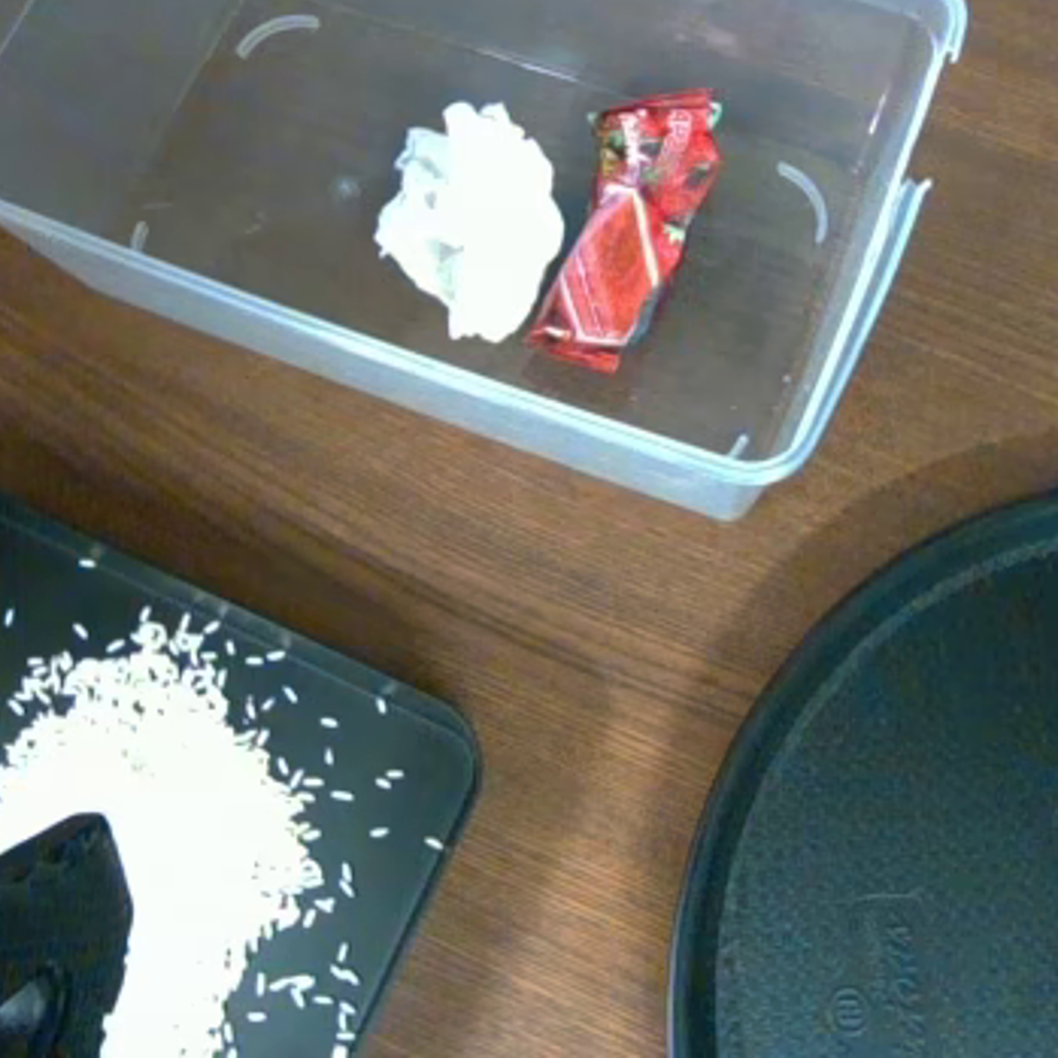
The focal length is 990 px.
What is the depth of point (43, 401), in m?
0.401
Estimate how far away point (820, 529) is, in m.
0.374
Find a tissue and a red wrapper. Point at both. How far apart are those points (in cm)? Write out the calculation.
Tissue: pixel (471, 219), depth ≈ 36.8 cm
Red wrapper: pixel (659, 153), depth ≈ 38.4 cm
Difference across the image ≈ 7.8 cm
Depth difference = 38.4 − 36.8 = 1.6 cm
Total distance = √(difference across the image² + depth difference²) = √(7.8² + 1.6²) = 8.0 cm
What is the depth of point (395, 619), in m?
0.371
